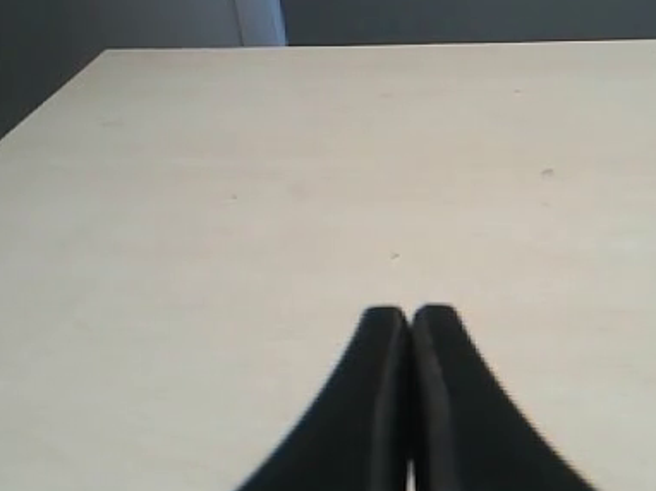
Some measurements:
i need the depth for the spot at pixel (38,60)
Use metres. Approximately 1.155 metres.
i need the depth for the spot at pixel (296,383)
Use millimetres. That's 403 millimetres.
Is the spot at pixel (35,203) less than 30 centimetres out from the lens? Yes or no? no
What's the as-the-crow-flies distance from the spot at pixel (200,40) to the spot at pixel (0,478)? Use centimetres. Approximately 80.0 centimetres.
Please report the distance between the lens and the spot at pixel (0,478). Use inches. I'd say 15.2 inches.
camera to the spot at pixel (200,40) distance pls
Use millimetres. Looks like 1098 millimetres.
